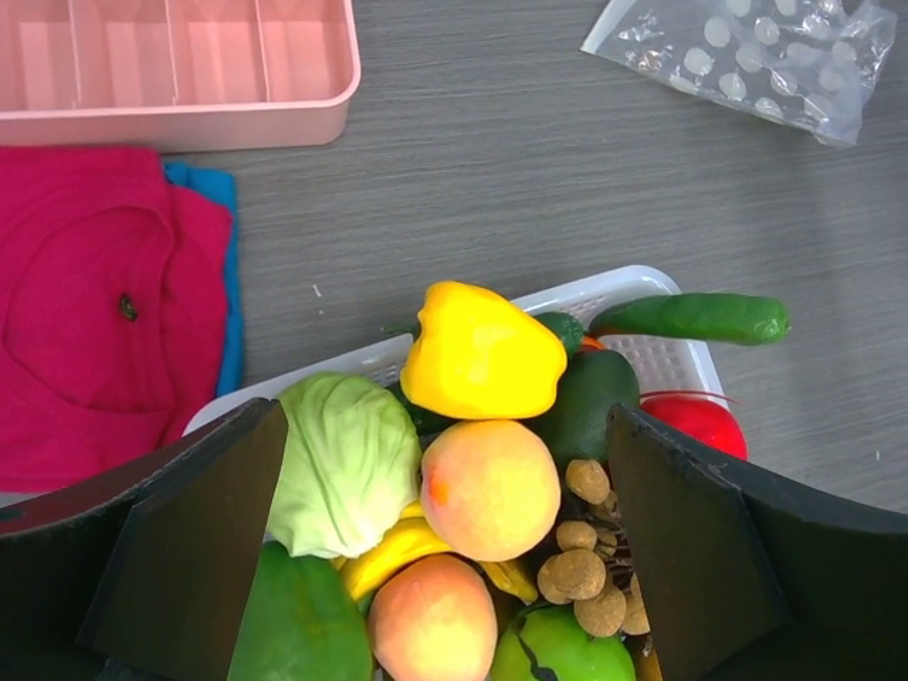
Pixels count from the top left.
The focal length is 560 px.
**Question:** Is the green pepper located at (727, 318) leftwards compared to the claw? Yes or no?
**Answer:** No.

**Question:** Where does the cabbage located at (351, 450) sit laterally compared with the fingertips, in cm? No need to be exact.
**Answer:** It comes to 5 centimeters to the left.

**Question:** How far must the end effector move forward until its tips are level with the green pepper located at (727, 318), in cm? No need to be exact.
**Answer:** Roughly 15 centimeters.

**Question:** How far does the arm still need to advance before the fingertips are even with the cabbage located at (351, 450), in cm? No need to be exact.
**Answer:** 5 centimeters ahead.

